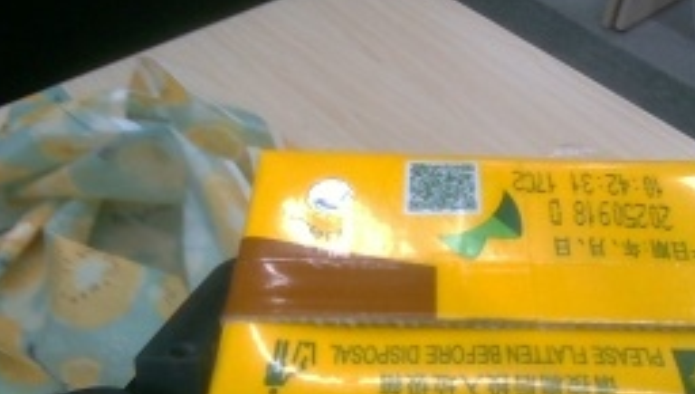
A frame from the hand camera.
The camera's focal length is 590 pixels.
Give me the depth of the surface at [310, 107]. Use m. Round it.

About 0.44 m.

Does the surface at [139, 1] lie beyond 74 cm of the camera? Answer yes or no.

Yes.

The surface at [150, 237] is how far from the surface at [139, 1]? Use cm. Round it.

About 101 cm.

